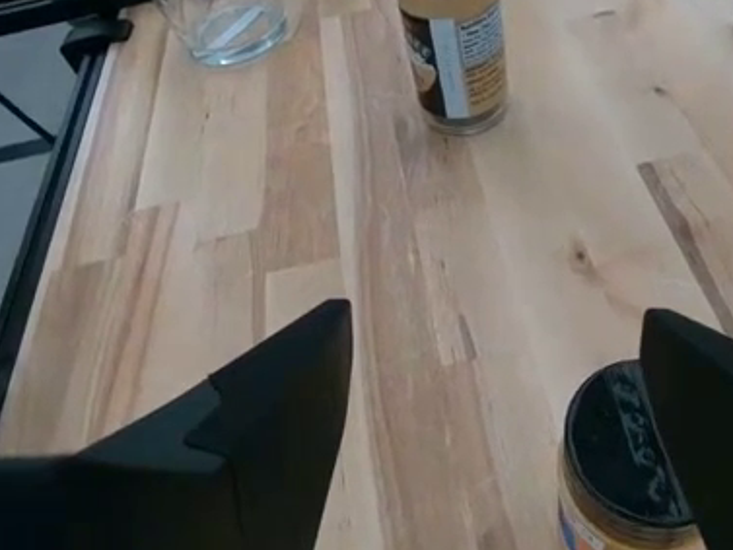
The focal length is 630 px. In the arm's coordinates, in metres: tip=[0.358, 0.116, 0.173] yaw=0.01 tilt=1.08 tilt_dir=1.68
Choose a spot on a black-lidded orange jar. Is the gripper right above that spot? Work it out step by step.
Black-lidded orange jar: at (630, 490)
Going straight down, the gripper lands: below the picture
Offset right in the picture ≈ 0.023 m
Offset up in the picture ≈ -0.005 m, after correcting for the viewing angle (in raw pixels, the point is above the landing spot)
Picture right, in the arm's axes = (cos(yaw), sin(yaw)) = (cos(0.01), sin(0.01)) = (1.000, 0.010)
Picture up, in the arm's axes = (-sin(yaw), cos(yaw)) = (-0.010, 1.000)
Move = offset right × picture right + offset up × picture up = 0.023 × (1.000, 0.010) + (-0.005) × (-0.010, 1.000) = (0.023, -0.005) m
Target = tip + move = (0.358, 0.116) + (0.023, -0.005) = (0.381, 0.111) m
Length of the move = √(0.023² + (-0.005)²) = 0.024 m
Lined up (within 0.02 m)? 0.024 ≥ 0.02, so no
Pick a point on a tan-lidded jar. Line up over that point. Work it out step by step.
Tan-lidded jar: at (453, 28)
Going straight down, the gripper lands: below the picture
Offset right in the picture ≈ -0.022 m
Offset up in the picture ≈ 0.250 m
Picture right, in the arm's axes = (cos(yaw), sin(yaw)) = (cos(0.01), sin(0.01)) = (1.000, 0.010)
Picture up, in the arm's axes = (-sin(yaw), cos(yaw)) = (-0.010, 1.000)
Move = offset right × picture right + offset up × picture up = -0.022 × (1.000, 0.010) + 0.250 × (-0.010, 1.000) = (-0.024, 0.250) m
Target = tip + move = (0.358, 0.116) + (-0.024, 0.250) = (0.334, 0.366) m
Length of the move = √((-0.024)² + 0.250²) = 0.251 m
Already lined up (within 0.02 m)? 0.251 ≥ 0.02, so no
